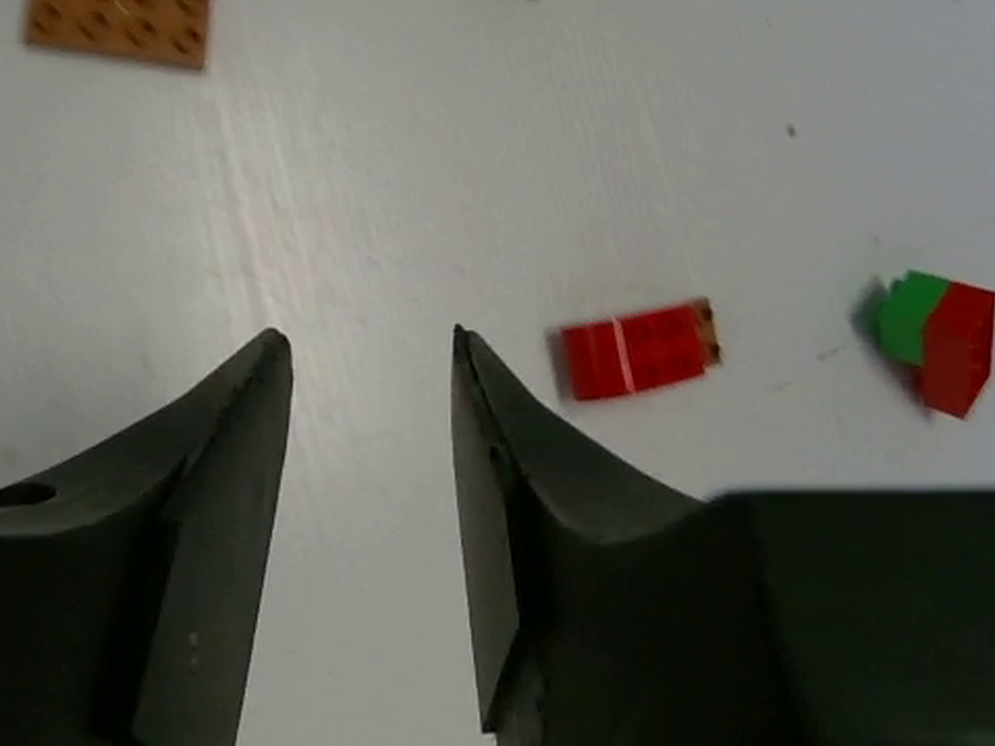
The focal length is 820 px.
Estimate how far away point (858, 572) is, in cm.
3.2
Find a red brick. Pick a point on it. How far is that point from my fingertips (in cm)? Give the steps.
Where the fingertips would meet: pixel (369, 350), depth ~ 14.9 cm
Red brick: pixel (636, 352), depth ~ 32.8 cm
Forward = object depth - fingertip depth = 32.8 - 14.9 = 17.9 cm
Right of the fingertips ~ 10.0 cm
Down from the fingertips ~ 2.1 cm
Distance = sqrt(forward**2 + right**2 + down**2) = sqrt(17.9**2 + 10.0**2 + 2.1**2) = 20.6 cm
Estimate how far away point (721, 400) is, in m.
0.372
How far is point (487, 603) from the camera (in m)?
0.091
